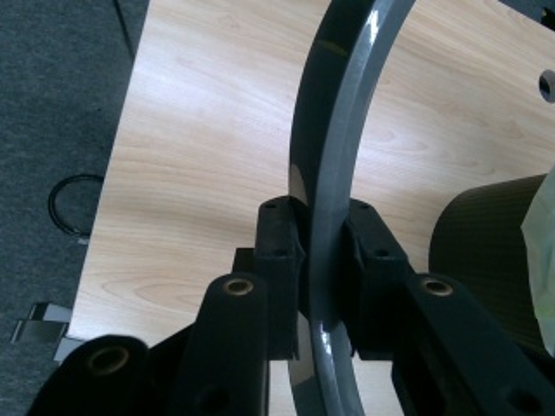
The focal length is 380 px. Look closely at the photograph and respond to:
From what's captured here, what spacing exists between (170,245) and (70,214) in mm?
654

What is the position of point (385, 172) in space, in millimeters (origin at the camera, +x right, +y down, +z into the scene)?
(129, -42, 447)

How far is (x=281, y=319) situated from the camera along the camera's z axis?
0.261 ft

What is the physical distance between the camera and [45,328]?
0.346 meters

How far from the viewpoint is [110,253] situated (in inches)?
13.39

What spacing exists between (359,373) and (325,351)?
0.375 metres

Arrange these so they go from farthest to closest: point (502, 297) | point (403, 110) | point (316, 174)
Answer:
1. point (403, 110)
2. point (502, 297)
3. point (316, 174)

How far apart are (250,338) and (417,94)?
47.5 cm

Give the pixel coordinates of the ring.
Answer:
[337, 174]

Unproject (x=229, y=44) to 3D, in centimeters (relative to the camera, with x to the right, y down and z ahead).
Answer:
(-4.9, -16.9, 38.7)

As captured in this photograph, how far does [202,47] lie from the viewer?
1.235 feet

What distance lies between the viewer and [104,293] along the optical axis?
1.107 ft

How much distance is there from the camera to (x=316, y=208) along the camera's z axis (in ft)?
0.289

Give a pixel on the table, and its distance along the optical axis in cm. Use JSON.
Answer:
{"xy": [205, 156], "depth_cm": 37.3}

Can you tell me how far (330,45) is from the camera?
0.084m

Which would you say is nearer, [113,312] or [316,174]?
[316,174]

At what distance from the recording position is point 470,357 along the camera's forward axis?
0.182ft

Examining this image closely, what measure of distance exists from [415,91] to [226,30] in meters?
0.241

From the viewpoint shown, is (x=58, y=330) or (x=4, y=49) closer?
(x=58, y=330)
